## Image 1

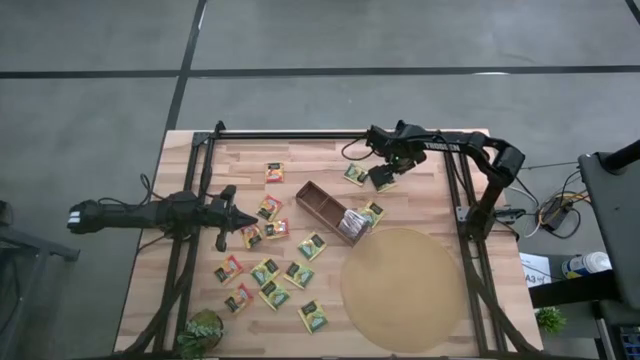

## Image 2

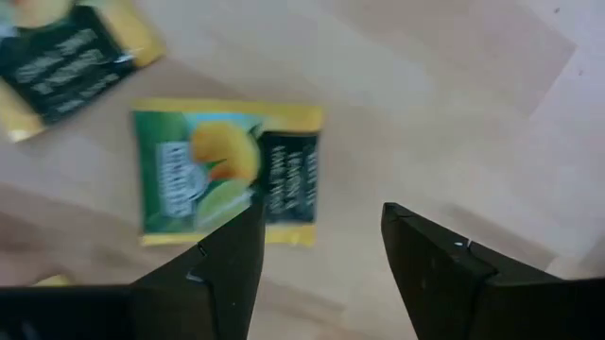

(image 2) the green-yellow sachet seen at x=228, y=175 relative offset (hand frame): left: 4.1 centimetres, up: 0.8 centimetres, forward: 2.5 centimetres
